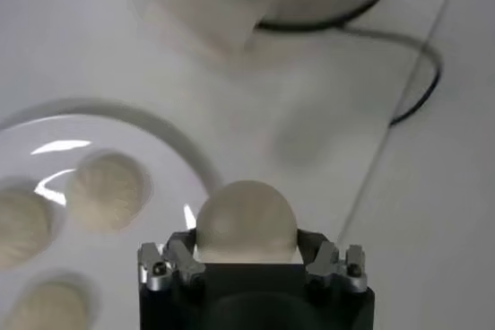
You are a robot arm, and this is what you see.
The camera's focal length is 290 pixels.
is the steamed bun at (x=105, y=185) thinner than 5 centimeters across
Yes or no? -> no
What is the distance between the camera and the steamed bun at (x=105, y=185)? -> 37.3 centimeters
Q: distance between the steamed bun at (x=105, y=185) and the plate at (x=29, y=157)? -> 9.1 centimeters
